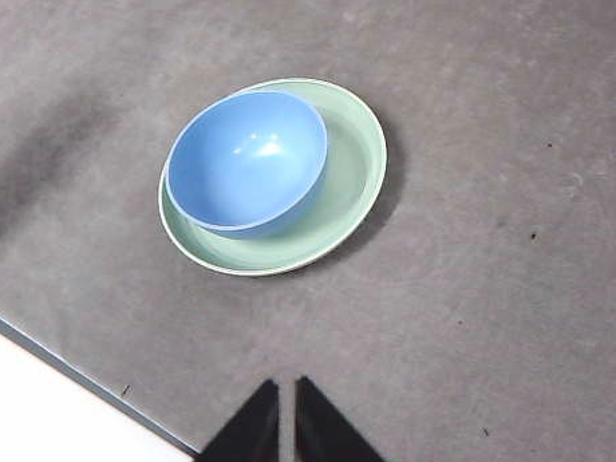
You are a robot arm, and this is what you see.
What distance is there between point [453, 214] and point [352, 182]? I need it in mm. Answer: 84 mm
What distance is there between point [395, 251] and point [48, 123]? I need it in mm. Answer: 404 mm
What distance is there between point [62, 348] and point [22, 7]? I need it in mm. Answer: 487 mm
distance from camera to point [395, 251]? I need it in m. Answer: 0.465 m
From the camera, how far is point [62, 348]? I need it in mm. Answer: 493 mm
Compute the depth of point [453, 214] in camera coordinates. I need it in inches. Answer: 18.5 in
